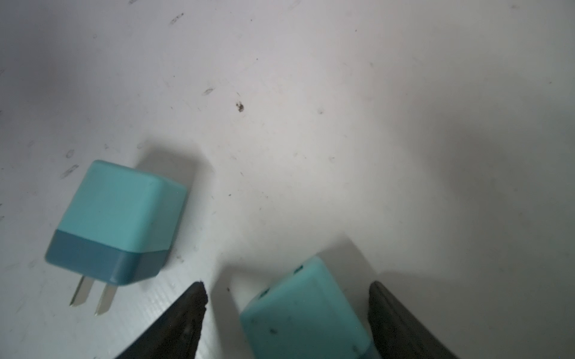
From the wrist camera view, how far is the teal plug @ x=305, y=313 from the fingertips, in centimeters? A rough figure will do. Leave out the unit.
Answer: 2
